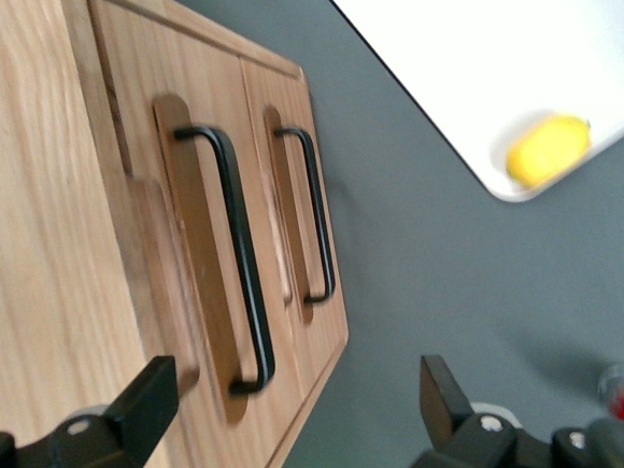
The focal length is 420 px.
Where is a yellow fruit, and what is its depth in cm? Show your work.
Position in the image: (548, 147)
Endpoints: (533, 128), (565, 172)
Span in pixels = sqrt((565 - 533)^2 + (172 - 128)^2) = 54 px
Actual span: about 5.2 cm
Depth = focal length * actual span / span in pixels = 420 * 5.2 / 54 = 40.4 cm
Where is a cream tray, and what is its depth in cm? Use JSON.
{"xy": [487, 27], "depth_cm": 42.1}
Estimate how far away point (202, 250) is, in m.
0.250
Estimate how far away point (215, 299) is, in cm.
25.6
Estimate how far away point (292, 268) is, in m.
0.382
